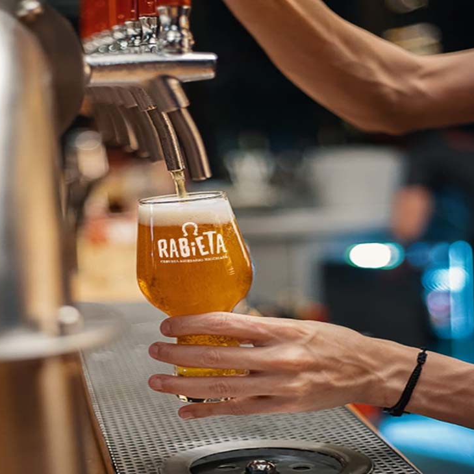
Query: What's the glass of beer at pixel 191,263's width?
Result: 83 millimetres
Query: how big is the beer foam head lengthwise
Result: 68 millimetres
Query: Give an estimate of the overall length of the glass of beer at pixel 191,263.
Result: 152 millimetres
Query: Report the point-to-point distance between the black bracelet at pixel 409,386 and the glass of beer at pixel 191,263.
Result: 208 millimetres
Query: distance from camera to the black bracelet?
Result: 1044 millimetres
